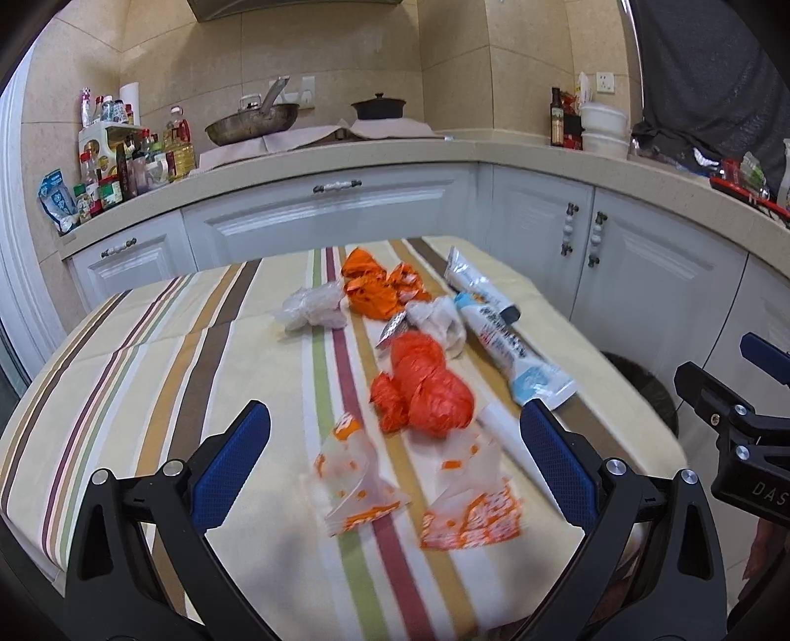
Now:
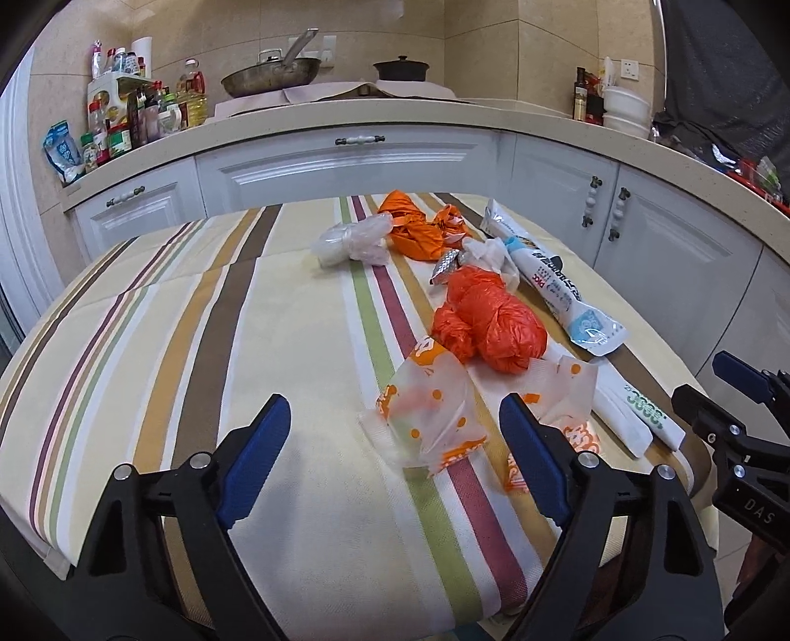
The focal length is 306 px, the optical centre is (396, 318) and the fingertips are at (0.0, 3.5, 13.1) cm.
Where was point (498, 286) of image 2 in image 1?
[428, 356]
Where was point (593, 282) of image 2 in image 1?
[556, 327]
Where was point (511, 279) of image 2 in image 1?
[457, 340]
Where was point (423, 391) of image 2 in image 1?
[342, 461]
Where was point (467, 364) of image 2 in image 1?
[401, 429]
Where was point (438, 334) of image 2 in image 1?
[373, 403]
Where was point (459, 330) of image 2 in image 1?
[390, 400]
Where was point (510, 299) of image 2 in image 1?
[436, 370]
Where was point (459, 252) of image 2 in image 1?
[407, 314]
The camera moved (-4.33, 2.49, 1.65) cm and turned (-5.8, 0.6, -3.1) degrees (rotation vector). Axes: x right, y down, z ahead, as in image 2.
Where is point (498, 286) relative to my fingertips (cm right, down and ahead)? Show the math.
Match in image 1: (428, 356)
Lens distortion: small
Without the rotation = (428, 356) rotated by (5.8, -0.6, 3.1) degrees = (423, 326)
Disparity in x = 423 - 498 = -75 px
Pixels from centre = 423 - 396 = 27 px
Depth = (focal length × move right - pixels from centre × move ahead) / disparity = (306 × (-4.33) - 27 × 1.65) / (-75) = (-1324.98 - 44.55) / (-75) = -1369.53 / (-75) = 18.3 cm
Right of the camera ≈ 6.4 cm
Down from the camera ≈ -2.0 cm
From the fingertips = (right, down, depth) - fingertips = (6.4, -2.0, 18.3) - (0.0, 3.5, 13.1) = (6.4, -5.5, 5.2) cm
If I closed now, would that point be between the fingertips? no
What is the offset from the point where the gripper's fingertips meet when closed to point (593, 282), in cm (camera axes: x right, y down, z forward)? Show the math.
Match in image 1: (556, 327)
Lens distortion: too large to triangulate
Depth by eye ≈ 25.5 cm
Right of the camera ≈ 19.5 cm
Down from the camera ≈ -3.6 cm
From the fingertips = (right, down, depth) - fingertips = (19.5, -3.6, 25.5) - (0.0, 3.5, 13.1) = (19.5, -7.1, 12.4) cm
If I closed now, would that point be between the fingertips? no
